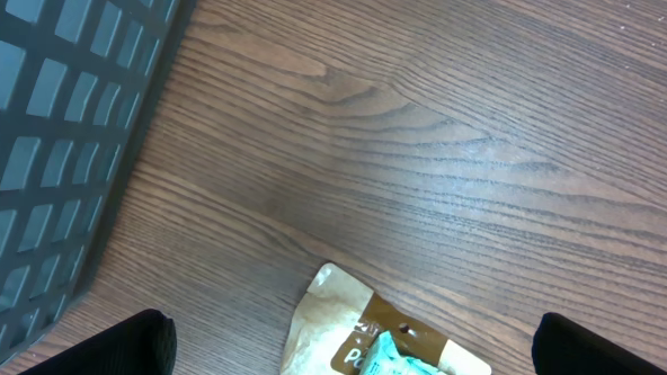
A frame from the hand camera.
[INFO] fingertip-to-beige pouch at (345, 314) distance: 179 mm
